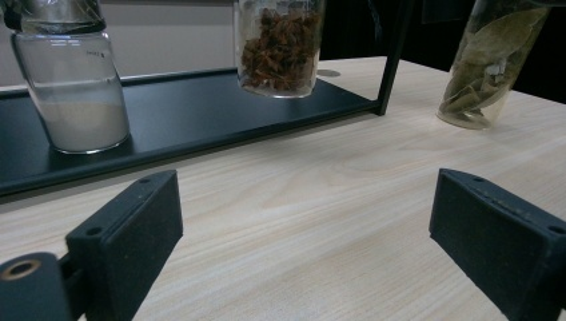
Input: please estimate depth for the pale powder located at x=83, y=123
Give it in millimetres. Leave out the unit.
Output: 212
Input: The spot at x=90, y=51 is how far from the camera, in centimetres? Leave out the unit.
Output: 19.6
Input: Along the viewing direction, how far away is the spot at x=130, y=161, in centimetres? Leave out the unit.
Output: 21.3
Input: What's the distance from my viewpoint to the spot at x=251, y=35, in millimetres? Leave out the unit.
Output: 209
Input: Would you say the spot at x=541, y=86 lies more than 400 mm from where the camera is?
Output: yes
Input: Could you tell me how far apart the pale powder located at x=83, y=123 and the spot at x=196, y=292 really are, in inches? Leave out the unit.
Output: 6.1
